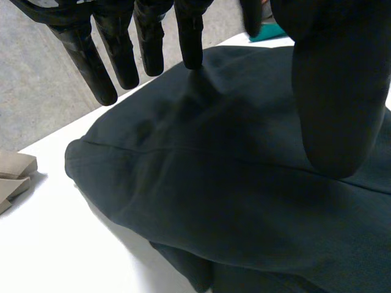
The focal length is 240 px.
Point column 56, row 170 is at a depth of 41.3 cm.
Of point column 231, row 43 and point column 49, row 175, the one sitting further away is point column 231, row 43.
Checking point column 56, row 185 against point column 238, row 41, the farther from the camera turns out to be point column 238, row 41.
The z-distance from the camera to point column 21, row 82 is 61.5 cm.
distance from point column 56, row 170 to point column 21, row 82 is roughly 35.9 cm
